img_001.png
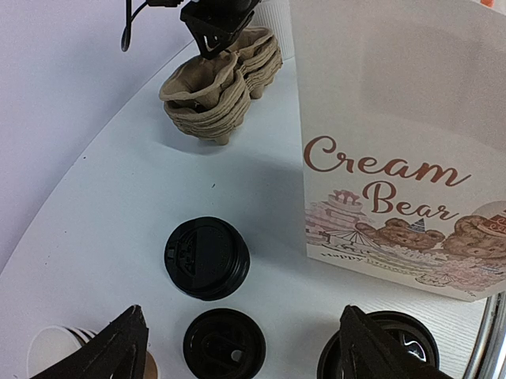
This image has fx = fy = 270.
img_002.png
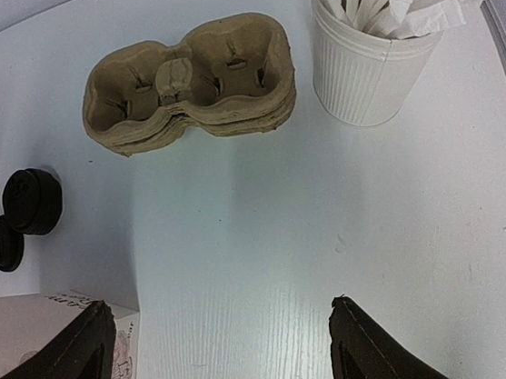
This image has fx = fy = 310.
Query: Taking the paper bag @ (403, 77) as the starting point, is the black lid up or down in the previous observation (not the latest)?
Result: down
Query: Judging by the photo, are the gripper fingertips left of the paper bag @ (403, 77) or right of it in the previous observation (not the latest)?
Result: left
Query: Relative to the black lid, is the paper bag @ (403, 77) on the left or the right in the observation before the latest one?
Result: right
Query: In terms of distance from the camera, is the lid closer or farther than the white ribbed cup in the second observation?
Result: farther
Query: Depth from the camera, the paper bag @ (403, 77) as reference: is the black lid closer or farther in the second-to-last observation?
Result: farther
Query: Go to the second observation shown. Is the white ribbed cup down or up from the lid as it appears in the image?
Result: up
